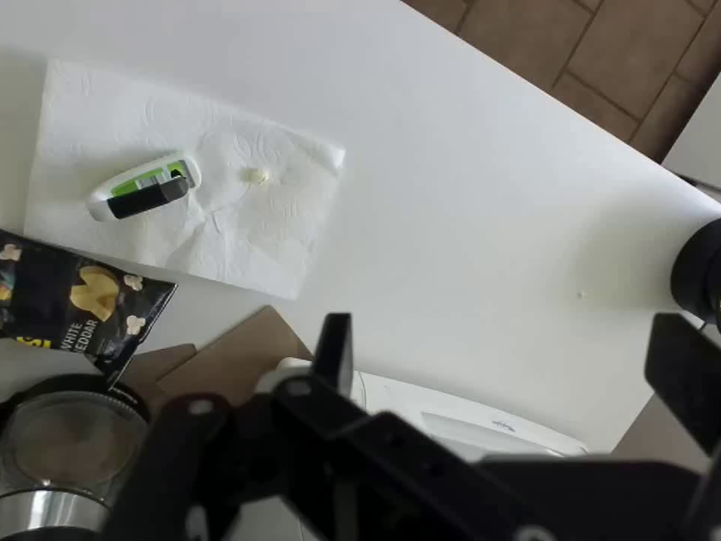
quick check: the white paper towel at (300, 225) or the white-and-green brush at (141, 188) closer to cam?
The white-and-green brush.
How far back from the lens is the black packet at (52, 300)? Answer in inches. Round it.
About 21 inches.
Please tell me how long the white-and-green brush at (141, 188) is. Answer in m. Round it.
About 0.10 meters.
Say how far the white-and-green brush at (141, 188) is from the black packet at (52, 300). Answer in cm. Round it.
About 14 centimeters.
